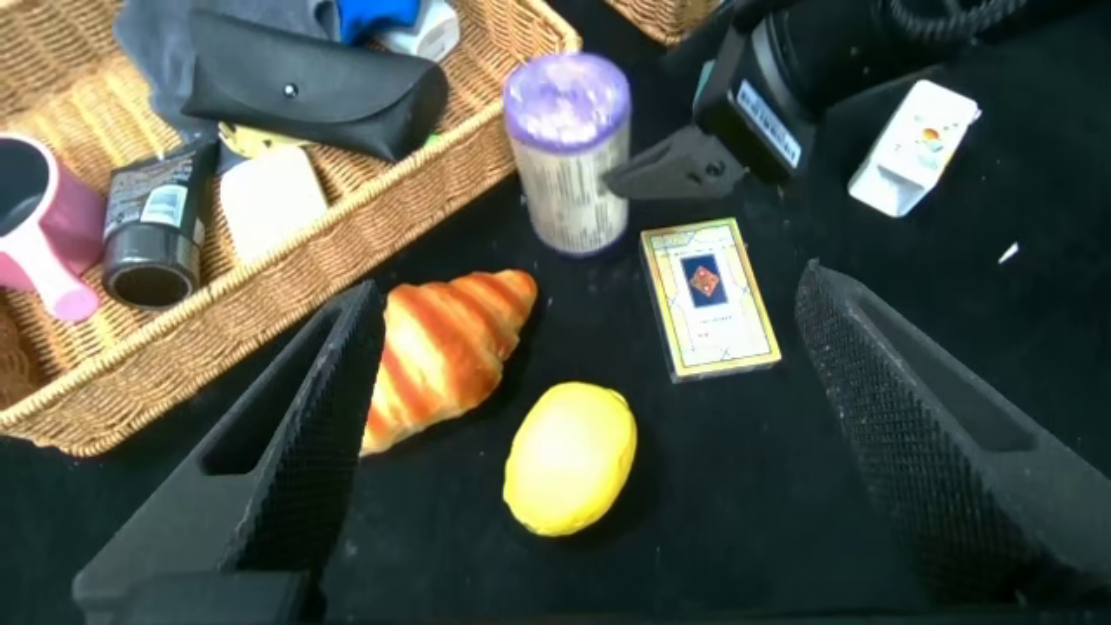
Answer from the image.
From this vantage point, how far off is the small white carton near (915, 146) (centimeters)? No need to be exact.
35 cm.
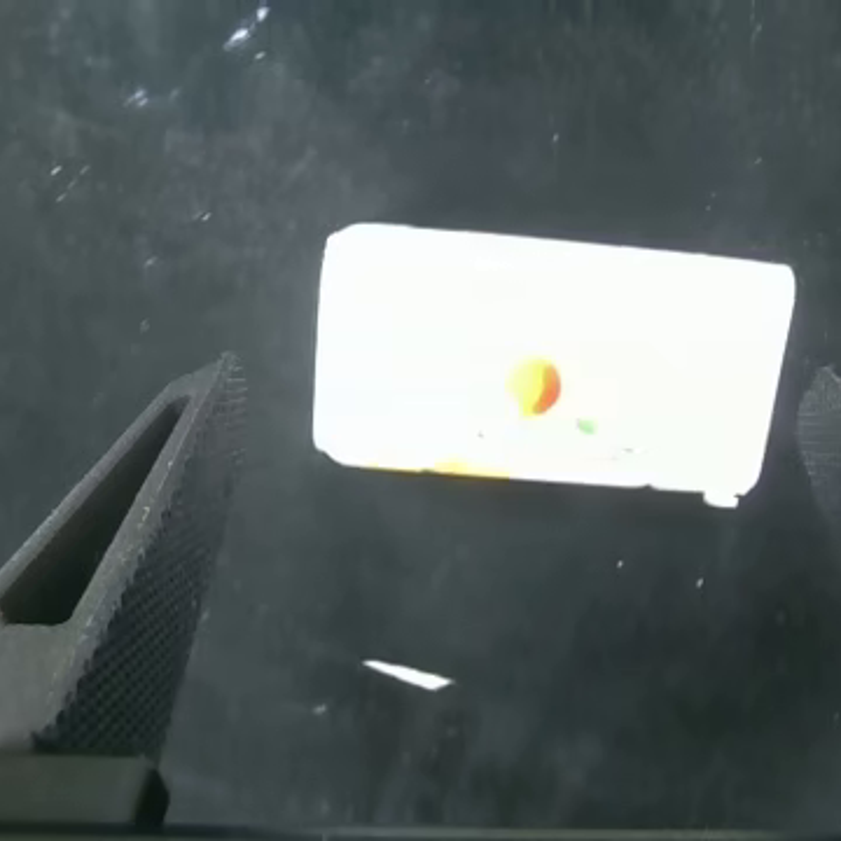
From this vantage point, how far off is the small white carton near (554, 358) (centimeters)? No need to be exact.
13 cm.
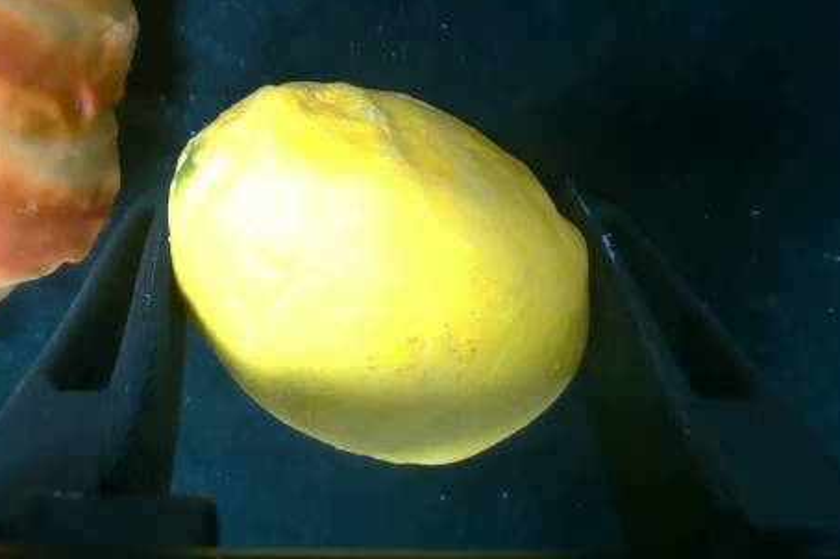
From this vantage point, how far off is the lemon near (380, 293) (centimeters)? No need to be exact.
9 cm.
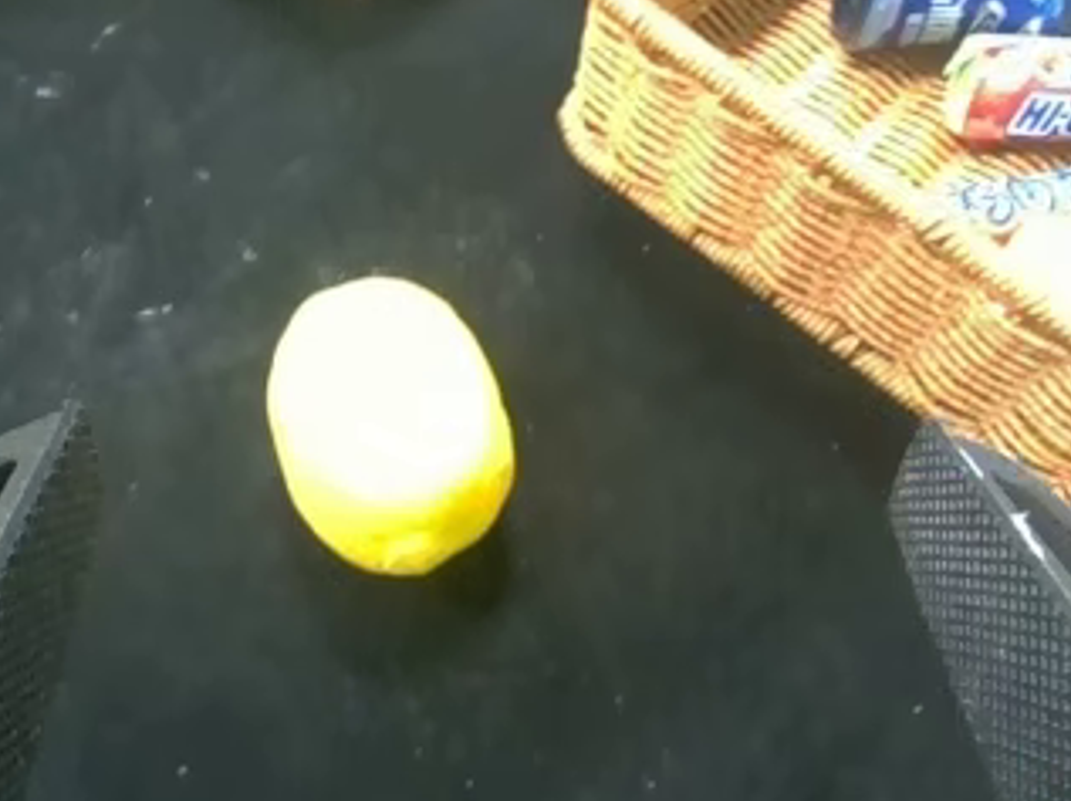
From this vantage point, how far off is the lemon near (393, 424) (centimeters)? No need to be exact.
27 cm.
